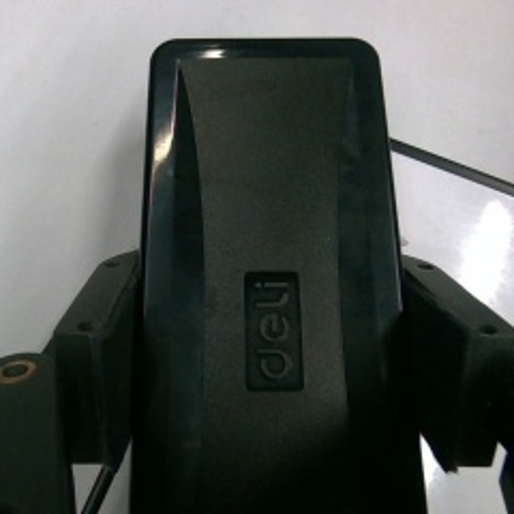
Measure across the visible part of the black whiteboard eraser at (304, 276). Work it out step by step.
Physical size ≈ 4.4 cm
Endpoints: (144, 276), (399, 276)
Size in pixels = 399 - 144 = 255 px
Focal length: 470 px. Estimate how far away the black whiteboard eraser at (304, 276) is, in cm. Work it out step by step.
Distance = focal length * physical size / size in pixels = 470 * 4.4 / 255 = 8.1 cm
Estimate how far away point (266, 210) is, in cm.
8.4
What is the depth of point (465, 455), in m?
0.07
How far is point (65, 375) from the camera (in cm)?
6.6
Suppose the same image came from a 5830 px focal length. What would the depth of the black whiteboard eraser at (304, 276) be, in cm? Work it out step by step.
Distance = focal length * physical size / size in pixels = 5830 * 4.4 / 255 = 100.6 cm
